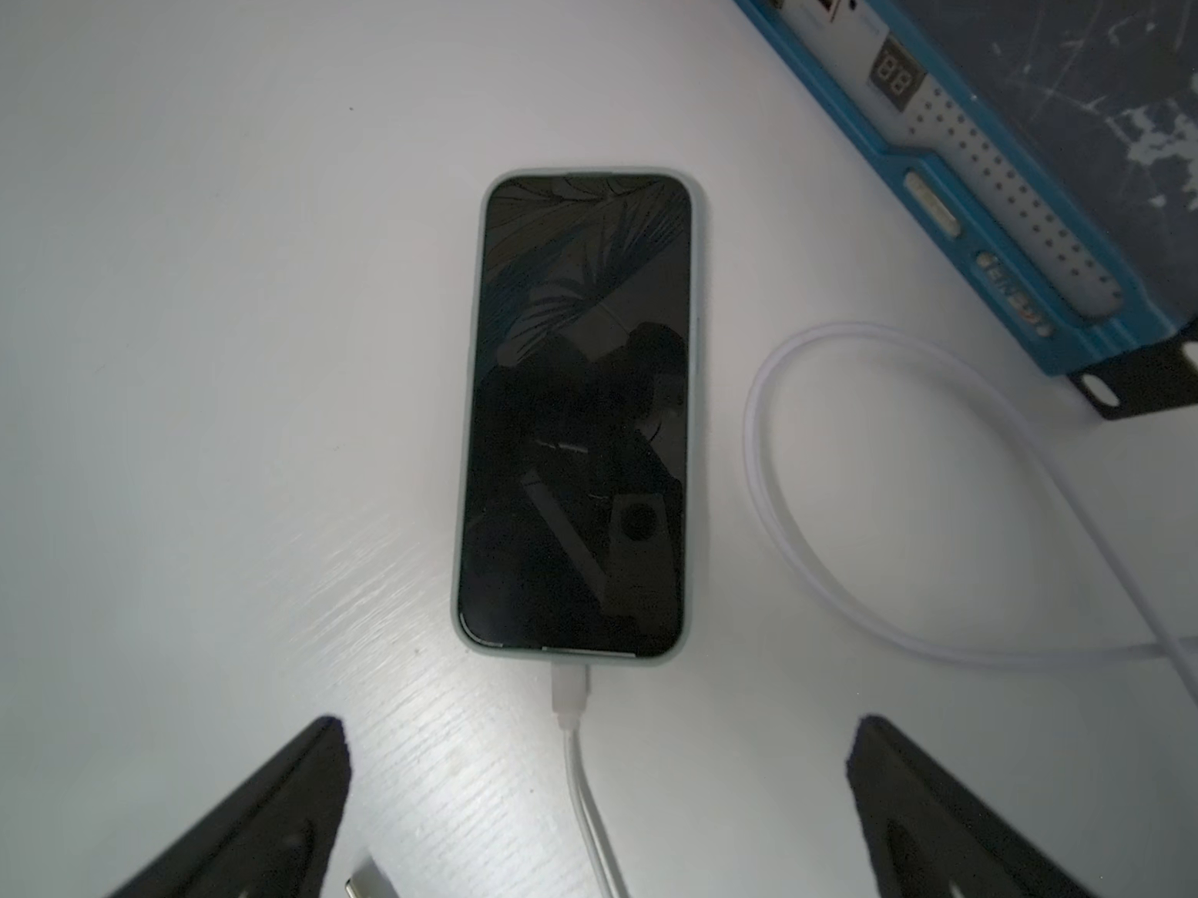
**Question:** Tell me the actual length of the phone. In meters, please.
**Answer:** About 0.148 meters

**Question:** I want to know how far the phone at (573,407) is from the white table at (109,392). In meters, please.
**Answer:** About 0.170 meters

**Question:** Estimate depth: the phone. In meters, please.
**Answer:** About 0.168 meters

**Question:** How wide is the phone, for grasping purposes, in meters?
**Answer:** About 0.071 meters

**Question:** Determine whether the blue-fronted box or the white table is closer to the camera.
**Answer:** The blue-fronted box

